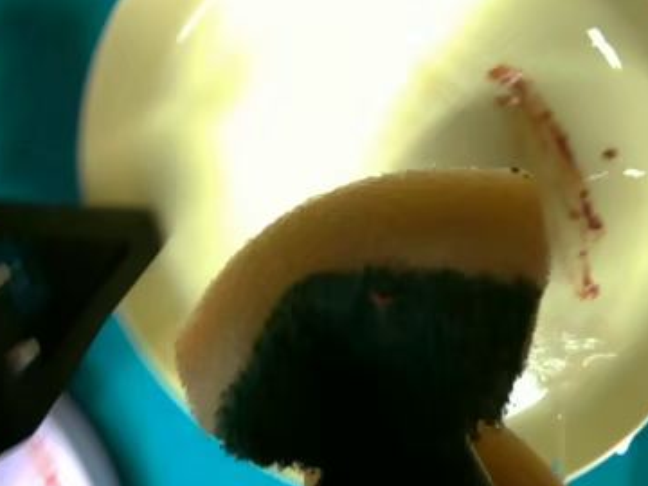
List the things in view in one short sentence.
A pale, shiny round dish with a reddish smear, a sponge-like object with a dark side, a black part at the left edge, a teal surface and part of a whitish item in the lower-left corner are in view.
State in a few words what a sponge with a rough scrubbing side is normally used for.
Scrubbing dishes clean
Which one is deeper in the image, the plate @ <373, 74> or the spot at pixel <144, 290>?
The spot at pixel <144, 290>.
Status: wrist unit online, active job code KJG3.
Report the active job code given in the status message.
KJG3
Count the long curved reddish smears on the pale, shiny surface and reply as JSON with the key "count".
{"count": 1}
whats closer to the camera the spot at pixel <36, 351> or the spot at pixel <110, 153>
The spot at pixel <36, 351>.
